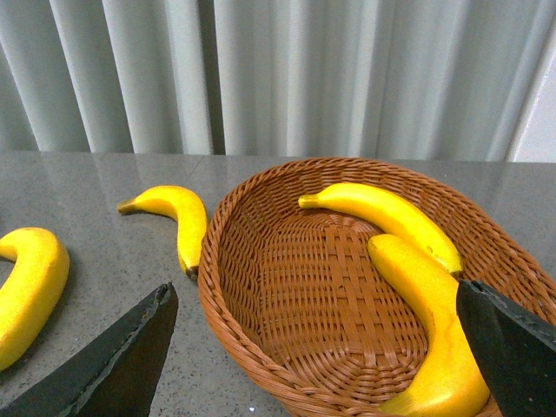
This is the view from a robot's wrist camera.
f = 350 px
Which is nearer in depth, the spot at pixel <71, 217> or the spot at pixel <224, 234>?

spot at pixel <224, 234>

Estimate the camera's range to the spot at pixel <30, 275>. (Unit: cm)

28.9

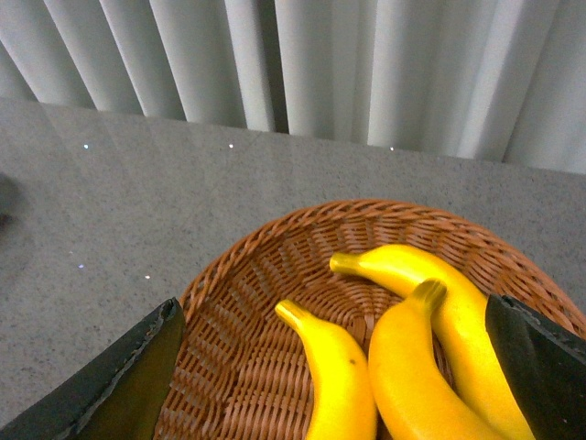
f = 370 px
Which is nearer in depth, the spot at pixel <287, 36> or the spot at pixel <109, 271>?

spot at pixel <109, 271>

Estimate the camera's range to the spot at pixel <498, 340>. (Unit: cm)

9.4

